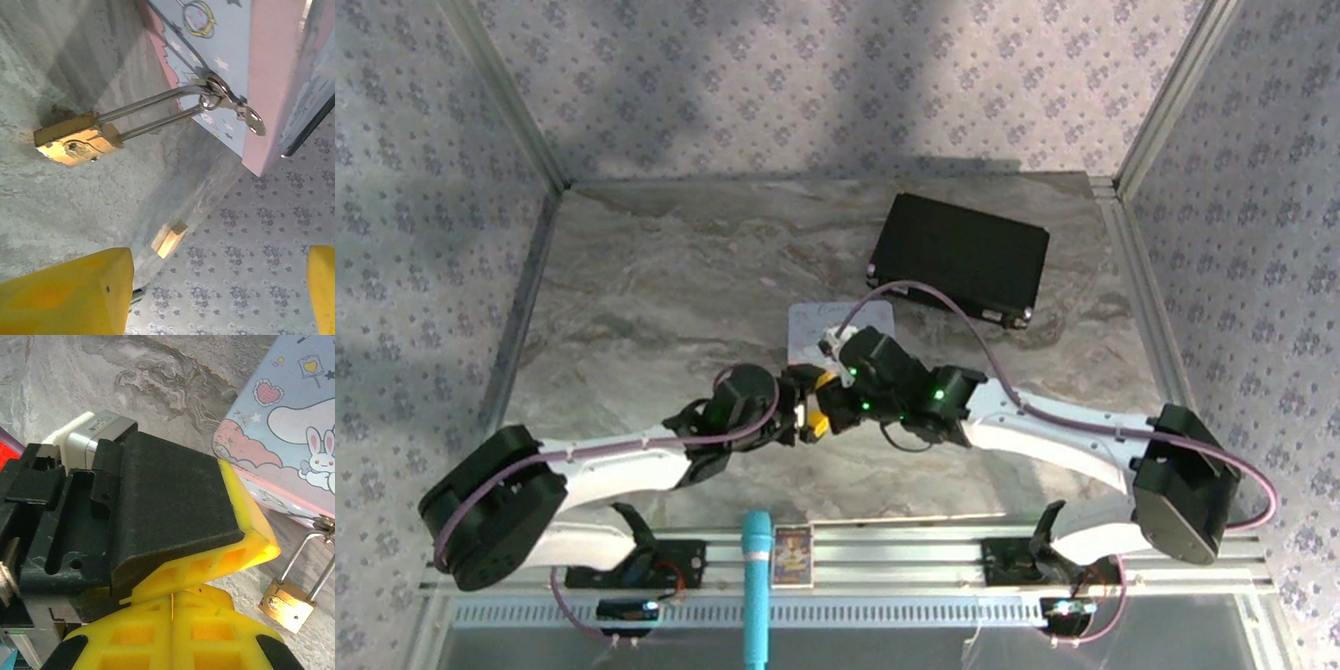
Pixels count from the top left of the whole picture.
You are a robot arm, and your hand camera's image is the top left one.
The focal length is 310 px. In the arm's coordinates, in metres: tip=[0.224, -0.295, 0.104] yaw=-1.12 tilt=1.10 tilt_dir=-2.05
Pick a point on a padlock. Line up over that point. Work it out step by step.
Padlock: at (77, 141)
Where the gripper would land: (32, 96)
Gap right in the image ≈ -0.002 m
Gap up in the image ≈ -0.016 m
Image right, in the arm's axes = (cos(yaw), sin(yaw)) = (cos(-1.12), sin(-1.12)) = (0.436, -0.900)
Image up, in the arm's axes = (-sin(yaw), cos(yaw)) = (0.900, 0.436)
Move = gap right × image right + gap up × image up = -0.002 × (0.436, -0.900) + (-0.016) × (0.900, 0.436) = (-0.015, -0.005) m
New position = tip + move = (0.224, -0.295) + (-0.015, -0.005) = (0.209, -0.300) m
Distance to move = √((-0.015)² + (-0.005)²) = 0.016 m
Lined up before the move (within 0.02 m)? 0.016 < 0.02, so yes
